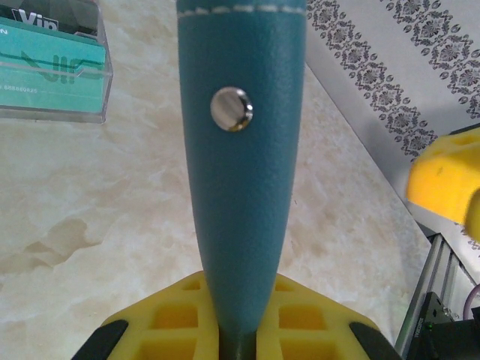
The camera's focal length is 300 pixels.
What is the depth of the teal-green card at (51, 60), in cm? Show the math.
Physical size ≈ 5.8 cm
Edges: (48, 109), (53, 31)
Apparent size = √((53 - 48)² + (109 - 31)²) = 78 px
Distance from the camera = focal length · physical size / apparent size = 300 · 5.8 / 78 = 22.3 cm
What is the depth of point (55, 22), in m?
0.232
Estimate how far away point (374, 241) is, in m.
0.460
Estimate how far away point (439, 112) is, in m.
0.589
